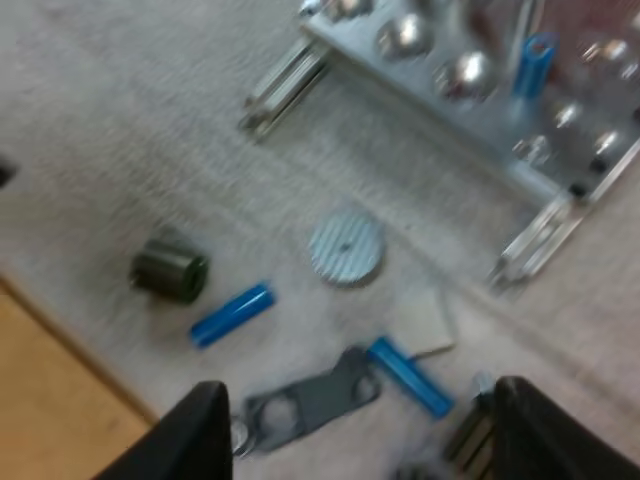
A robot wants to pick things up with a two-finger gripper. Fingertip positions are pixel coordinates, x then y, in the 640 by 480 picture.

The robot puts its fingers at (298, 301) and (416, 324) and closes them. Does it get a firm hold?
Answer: No

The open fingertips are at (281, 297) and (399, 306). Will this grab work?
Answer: No

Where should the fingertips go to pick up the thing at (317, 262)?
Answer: [[304, 275], [394, 235]]

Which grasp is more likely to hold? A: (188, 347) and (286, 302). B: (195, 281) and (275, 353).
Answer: A

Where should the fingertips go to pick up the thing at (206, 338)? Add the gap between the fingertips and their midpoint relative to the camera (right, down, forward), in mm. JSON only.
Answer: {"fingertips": [[189, 354], [278, 279]], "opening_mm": 83, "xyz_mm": [-68, 49, 446]}

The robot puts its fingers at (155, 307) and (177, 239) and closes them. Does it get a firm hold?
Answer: Yes

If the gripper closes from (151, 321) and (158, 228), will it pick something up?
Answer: Yes

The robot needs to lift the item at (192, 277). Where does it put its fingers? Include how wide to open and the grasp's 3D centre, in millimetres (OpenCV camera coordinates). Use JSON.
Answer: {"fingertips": [[166, 311], [187, 241]], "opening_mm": 55, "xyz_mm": [-112, 20, 455]}

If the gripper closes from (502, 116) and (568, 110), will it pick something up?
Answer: No

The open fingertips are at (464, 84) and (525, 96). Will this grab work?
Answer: No

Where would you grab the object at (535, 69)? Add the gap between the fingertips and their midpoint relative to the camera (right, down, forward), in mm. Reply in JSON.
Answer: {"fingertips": [[499, 69], [561, 82]], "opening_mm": 39, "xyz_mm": [128, -110, 388]}

